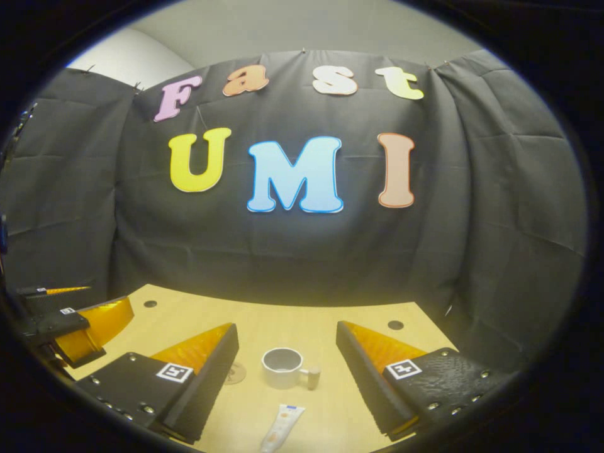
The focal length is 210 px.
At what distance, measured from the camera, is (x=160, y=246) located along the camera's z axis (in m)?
0.751

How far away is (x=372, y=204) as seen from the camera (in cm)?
70.0

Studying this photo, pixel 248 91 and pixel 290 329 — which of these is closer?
pixel 290 329

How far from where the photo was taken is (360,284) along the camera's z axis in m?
0.745

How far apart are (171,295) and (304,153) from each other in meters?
0.783

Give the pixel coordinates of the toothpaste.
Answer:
[280, 429]

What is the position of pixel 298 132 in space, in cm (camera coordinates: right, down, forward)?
(-0.7, -39.7, 67.9)

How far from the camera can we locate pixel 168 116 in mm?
669

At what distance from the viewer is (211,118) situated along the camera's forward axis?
681mm

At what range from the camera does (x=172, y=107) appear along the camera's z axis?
662 millimetres

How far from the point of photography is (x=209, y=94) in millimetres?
659

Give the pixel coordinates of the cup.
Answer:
[282, 367]

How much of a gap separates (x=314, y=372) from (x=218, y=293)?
645 millimetres

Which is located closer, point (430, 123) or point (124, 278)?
point (430, 123)

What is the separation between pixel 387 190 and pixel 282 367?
2.309ft

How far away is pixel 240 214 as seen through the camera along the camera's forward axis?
2.407ft

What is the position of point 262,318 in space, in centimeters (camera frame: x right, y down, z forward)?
(-11.9, 32.4, 56.4)

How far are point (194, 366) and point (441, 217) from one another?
0.891 meters

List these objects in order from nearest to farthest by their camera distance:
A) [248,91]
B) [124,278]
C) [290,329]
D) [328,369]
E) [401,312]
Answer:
1. [328,369]
2. [290,329]
3. [401,312]
4. [248,91]
5. [124,278]
